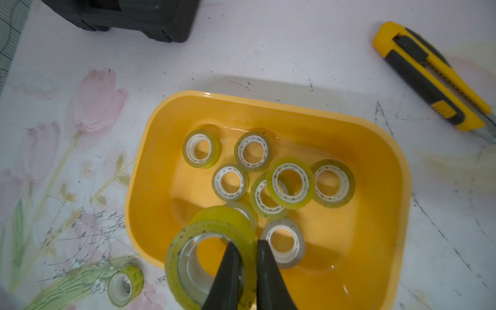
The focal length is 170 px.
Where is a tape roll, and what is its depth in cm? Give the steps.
Position in the image: (199, 136)
Opposite edges: (183, 146), (220, 152)
Apparent span = sqrt((220 - 183)^2 + (152 - 146)^2) = 37 px
Real span: about 5.0 cm
Distance from the camera = focal length * real span / apparent span = 170 * 5.0 / 37 = 23.0 cm
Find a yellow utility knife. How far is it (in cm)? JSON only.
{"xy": [414, 58], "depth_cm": 18.4}
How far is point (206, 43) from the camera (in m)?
0.265
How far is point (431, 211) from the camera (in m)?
0.179
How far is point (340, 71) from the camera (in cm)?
21.6
